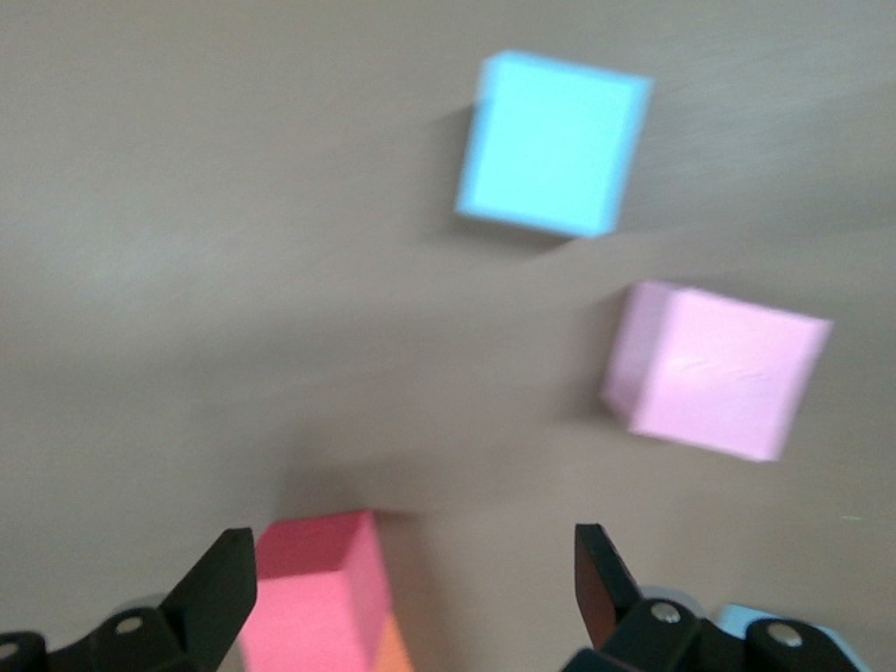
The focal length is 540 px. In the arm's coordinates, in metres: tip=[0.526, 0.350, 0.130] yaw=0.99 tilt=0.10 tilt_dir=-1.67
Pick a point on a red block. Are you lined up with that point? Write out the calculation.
Red block: pixel (315, 594)
Spot straight below the gripper: (450, 408)
Gap right in the picture ~ -0.059 m
Gap up in the picture ~ -0.072 m
Picture right, in the arm's axes = (cos(yaw), sin(yaw)) = (cos(0.99), sin(0.99)) = (0.549, 0.836)
Picture up, in the arm's axes = (-sin(yaw), cos(yaw)) = (-0.836, 0.549)
Move = gap right * picture right + gap up * picture up = -0.059 * (0.549, 0.836) + (-0.072) * (-0.836, 0.549) = (0.028, -0.089) m
Target = tip + move = (0.526, 0.350) + (0.028, -0.089) = (0.554, 0.261) m
Length of the move = sqrt(0.028**2 + (-0.089)**2) = 0.093 m
Lined up (within 0.02 m)? 0.093 >= 0.02, so no
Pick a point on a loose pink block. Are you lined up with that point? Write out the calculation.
Loose pink block: pixel (713, 368)
Spot straight below the gripper: (450, 408)
Gap right in the picture ~ 0.114 m
Gap up in the picture ~ 0.036 m
Picture right, in the arm's axes = (cos(yaw), sin(yaw)) = (cos(0.99), sin(0.99)) = (0.549, 0.836)
Picture up, in the arm's axes = (-sin(yaw), cos(yaw)) = (-0.836, 0.549)
Move = gap right * picture right + gap up * picture up = 0.114 * (0.549, 0.836) + 0.036 * (-0.836, 0.549) = (0.032, 0.115) m
Target = tip + move = (0.526, 0.350) + (0.032, 0.115) = (0.558, 0.465) m
Length of the move = sqrt(0.032**2 + 0.115**2) = 0.119 m
Lined up (within 0.02 m)? 0.119 >= 0.02, so no
